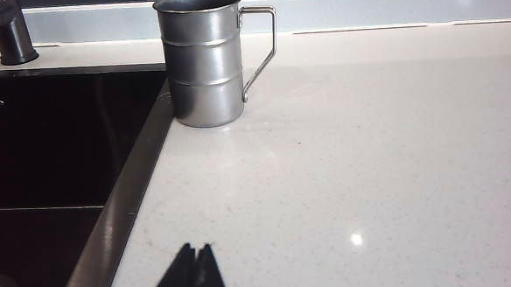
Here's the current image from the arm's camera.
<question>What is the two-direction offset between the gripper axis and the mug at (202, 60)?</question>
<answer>left by 2.3 cm, down by 5.6 cm</answer>
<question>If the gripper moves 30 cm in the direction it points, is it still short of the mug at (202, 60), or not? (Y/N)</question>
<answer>N</answer>
